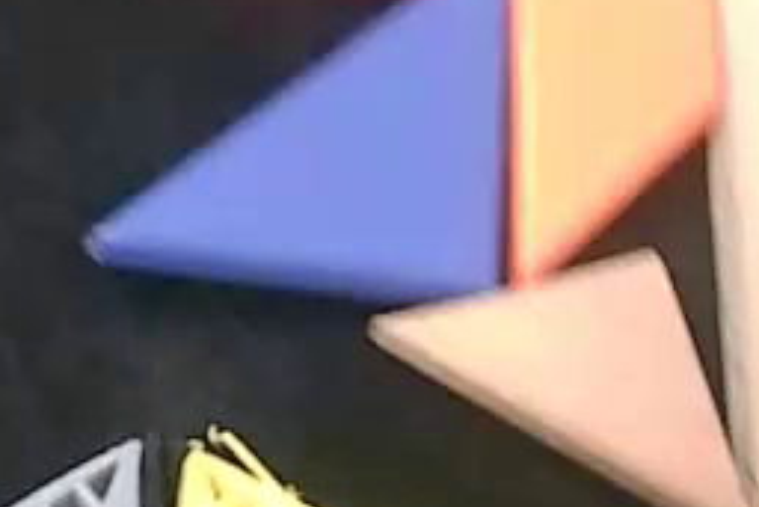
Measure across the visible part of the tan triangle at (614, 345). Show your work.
Actual span ≈ 2.5 cm
Edges: (554, 450), (662, 262)
Span in pixels = √((662 - 554)² + (450 - 262)²) = 217 px
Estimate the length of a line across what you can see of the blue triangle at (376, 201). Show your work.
Actual span ≈ 3.2 cm
Edges: (290, 83), (445, 296)
Span in pixels = √((445 - 290)² + (296 - 83)²) = 263 px
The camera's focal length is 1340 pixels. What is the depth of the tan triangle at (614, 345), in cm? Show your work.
Depth = focal length · actual span / span in pixels = 1340 · 2.5 / 217 = 15.4 cm
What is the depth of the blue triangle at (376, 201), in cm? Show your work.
Depth = focal length · actual span / span in pixels = 1340 · 3.2 / 263 = 16.3 cm
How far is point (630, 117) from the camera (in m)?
0.16
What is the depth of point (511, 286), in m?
0.16
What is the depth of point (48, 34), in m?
0.17
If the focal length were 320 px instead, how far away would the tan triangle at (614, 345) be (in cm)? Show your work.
Depth = focal length · actual span / span in pixels = 320 · 2.5 / 217 = 3.7 cm
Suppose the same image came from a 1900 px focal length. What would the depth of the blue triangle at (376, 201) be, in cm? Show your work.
Depth = focal length · actual span / span in pixels = 1900 · 3.2 / 263 = 23.1 cm
